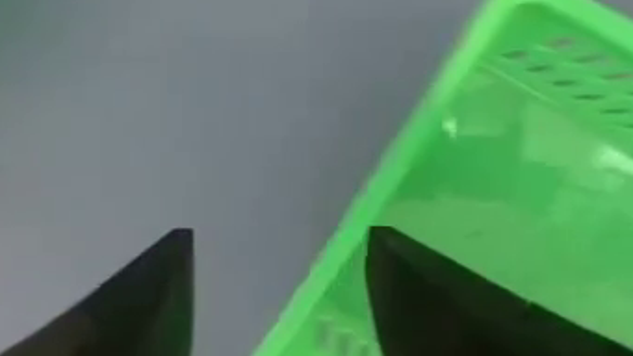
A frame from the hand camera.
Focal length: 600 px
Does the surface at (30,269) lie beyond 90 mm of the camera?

yes

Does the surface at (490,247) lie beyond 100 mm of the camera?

yes

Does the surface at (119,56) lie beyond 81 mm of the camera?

yes

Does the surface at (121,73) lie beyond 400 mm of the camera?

no

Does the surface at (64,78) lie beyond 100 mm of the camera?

yes

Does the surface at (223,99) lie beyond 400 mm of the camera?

no

